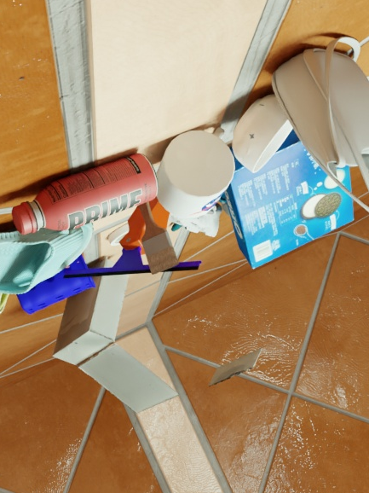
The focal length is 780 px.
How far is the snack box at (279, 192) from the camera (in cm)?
124.0
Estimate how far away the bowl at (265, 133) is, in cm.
100.7
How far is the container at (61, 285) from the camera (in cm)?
121.9
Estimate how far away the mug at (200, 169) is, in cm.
103.1
